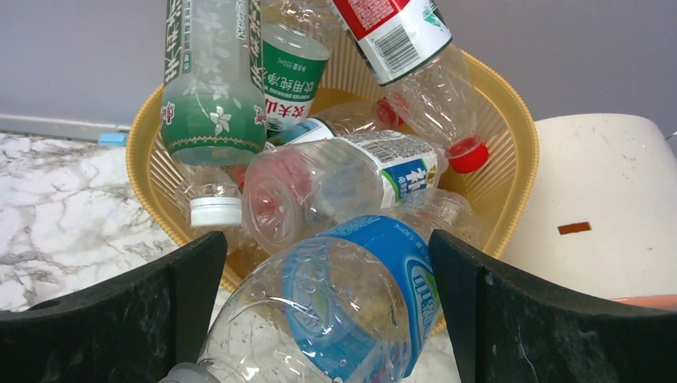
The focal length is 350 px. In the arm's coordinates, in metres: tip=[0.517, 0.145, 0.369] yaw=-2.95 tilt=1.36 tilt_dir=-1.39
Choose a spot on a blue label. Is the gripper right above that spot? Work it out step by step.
Blue label: at (339, 347)
Going straight down, the gripper lands at: (327, 330)
Offset right in the picture ≈ 0.004 m
Offset up in the picture ≈ -0.047 m
Picture right, in the arm's axes = (cos(yaw), sin(yaw)) = (cos(-2.95), sin(-2.95)) = (-0.982, -0.190)
Picture up, in the arm's axes = (-sin(yaw), cos(yaw)) = (0.190, -0.982)
Move = offset right × picture right + offset up × picture up = 0.004 × (-0.982, -0.190) + (-0.047) × (0.190, -0.982) = (-0.013, 0.045) m
Goal = tip + move = (0.517, 0.145) + (-0.013, 0.045) = (0.504, 0.190) m
Distance to move = √((-0.013)² + 0.045²) = 0.047 m
Lined up (within 0.02 m)? 0.047 ≥ 0.02, so no
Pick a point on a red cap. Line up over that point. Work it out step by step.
Red cap: at (466, 163)
Going straight down, the gripper lands at: (327, 330)
Offset right in the picture ≈ 0.110 m
Offset up in the picture ≈ 0.095 m
Picture right, in the arm's axes = (cos(yaw), sin(yaw)) = (cos(-2.95), sin(-2.95)) = (-0.982, -0.190)
Picture up, in the arm's axes = (-sin(yaw), cos(yaw)) = (0.190, -0.982)
Move = offset right × picture right + offset up × picture up = 0.110 × (-0.982, -0.190) + 0.095 × (0.190, -0.982) = (-0.090, -0.114) m
Goal = tip + move = (0.517, 0.145) + (-0.090, -0.114) = (0.427, 0.031) m
Distance to move = √((-0.090)² + (-0.114)²) = 0.145 m
Already lined up (within 0.02 m)? 0.145 ≥ 0.02, so no
